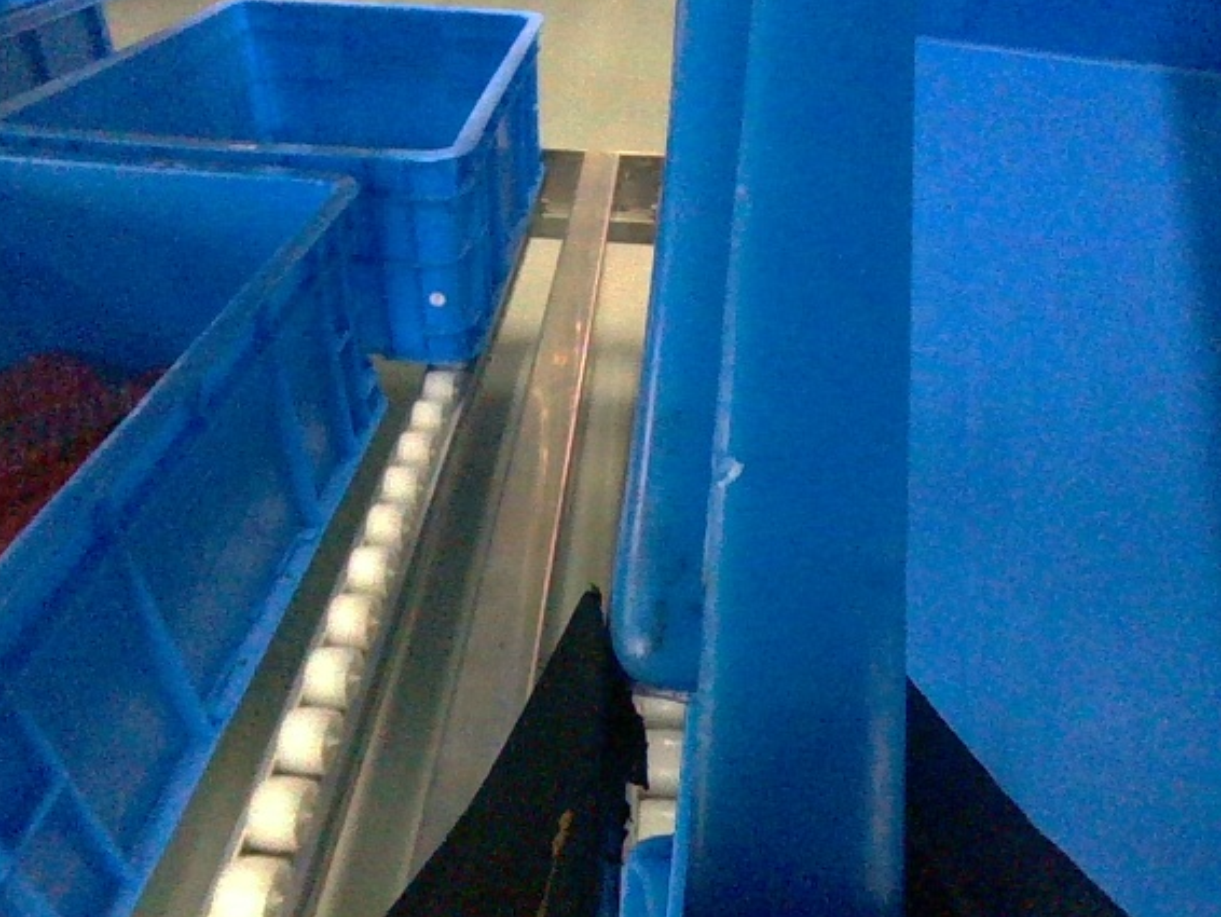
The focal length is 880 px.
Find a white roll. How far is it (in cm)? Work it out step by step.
Position in the image: (281, 805)
Edges: (248, 806), (311, 821)
Size in the image = √((311 - 248)² + (821 - 806)²) = 65 px
Actual size ≈ 3.0 cm
Depth = focal length × actual size / size in the image = 880 × 3.0 / 65 = 40.6 cm
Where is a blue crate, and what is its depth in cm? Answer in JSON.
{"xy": [100, 657], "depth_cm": 31.0}
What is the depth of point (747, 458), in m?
0.067
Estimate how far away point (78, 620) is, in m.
0.296
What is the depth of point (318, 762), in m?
0.401
